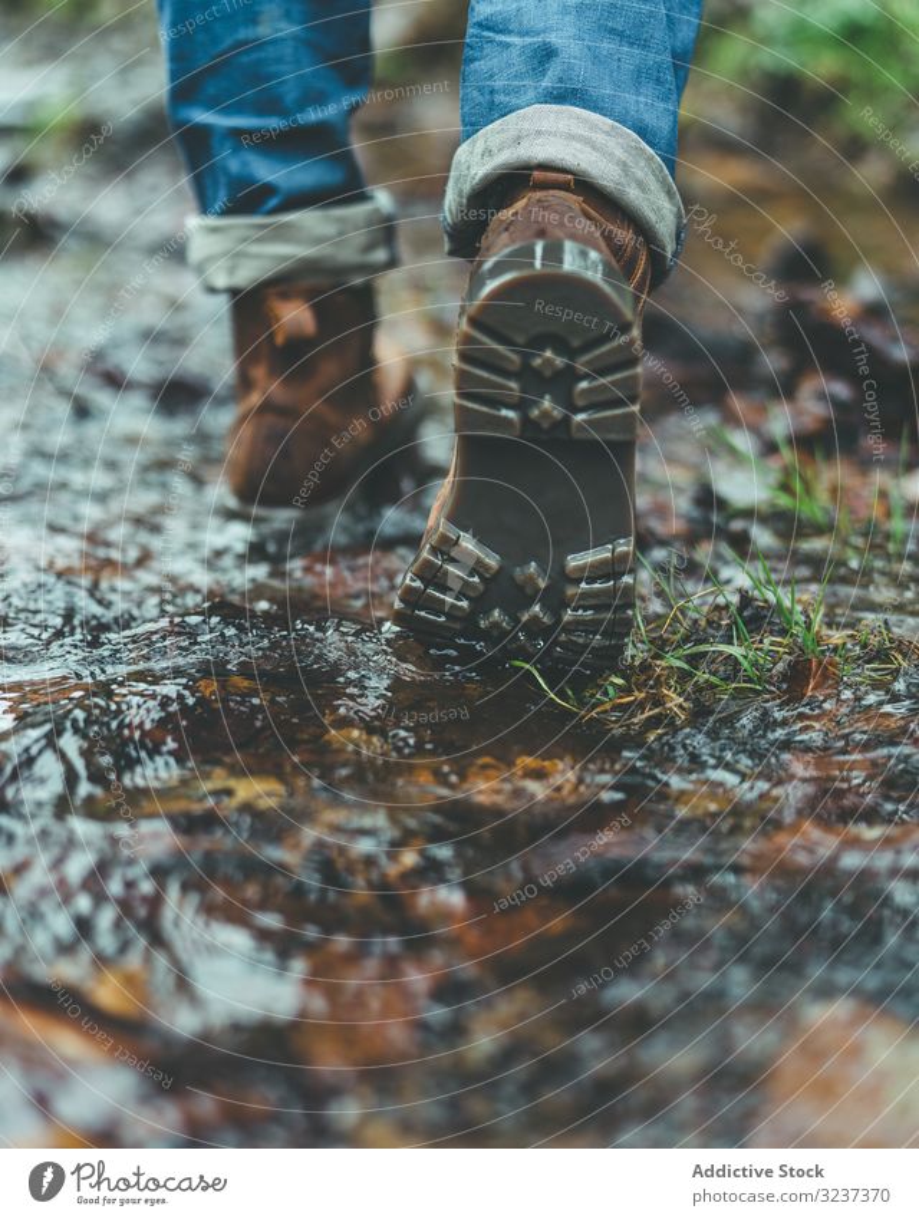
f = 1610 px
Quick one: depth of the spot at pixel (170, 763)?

about 93.1 centimeters

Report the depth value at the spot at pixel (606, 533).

about 97.7 centimeters

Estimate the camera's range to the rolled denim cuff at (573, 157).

about 96.2 centimeters

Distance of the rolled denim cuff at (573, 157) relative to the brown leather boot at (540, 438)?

about 17.0 centimeters

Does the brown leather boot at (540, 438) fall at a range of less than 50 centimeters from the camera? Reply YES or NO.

NO

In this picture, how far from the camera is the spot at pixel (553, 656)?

about 100.2 centimeters

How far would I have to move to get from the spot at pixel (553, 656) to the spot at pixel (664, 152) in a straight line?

about 32.5 centimeters

